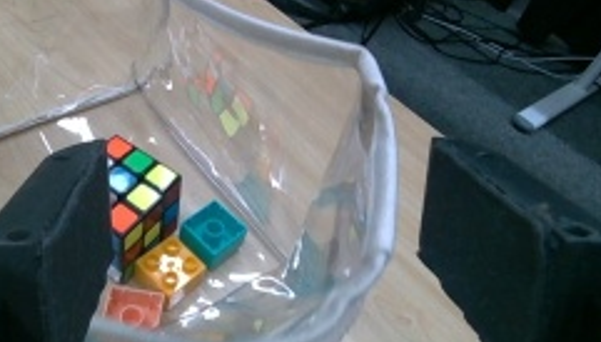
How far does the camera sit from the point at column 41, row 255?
Around 64 mm.
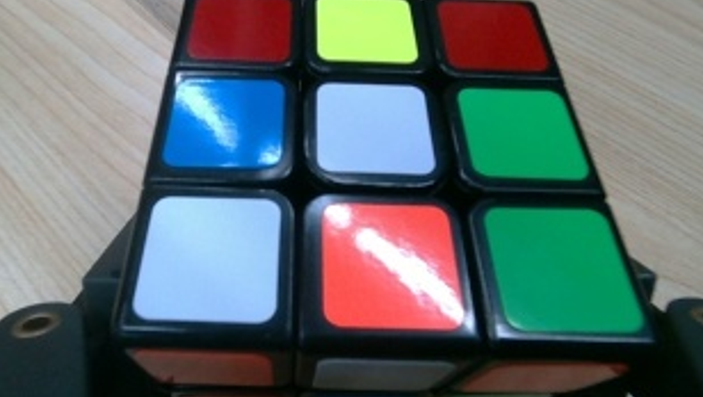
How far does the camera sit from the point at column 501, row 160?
Around 65 mm.
